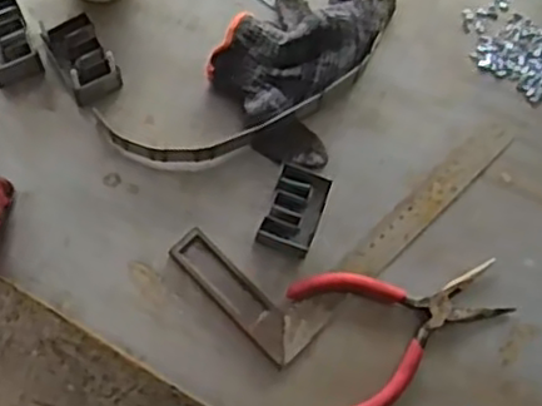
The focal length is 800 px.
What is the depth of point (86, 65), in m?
0.571
